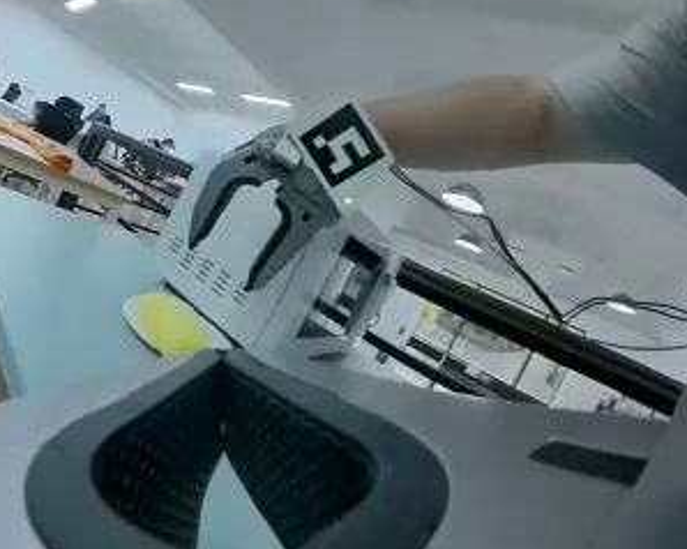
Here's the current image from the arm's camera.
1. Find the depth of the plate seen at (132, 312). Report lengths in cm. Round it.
36 cm, roughly.
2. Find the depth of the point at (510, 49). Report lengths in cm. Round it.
332 cm, roughly.
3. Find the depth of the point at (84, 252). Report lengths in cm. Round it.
45 cm, roughly.
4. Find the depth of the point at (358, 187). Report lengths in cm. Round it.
29 cm, roughly.
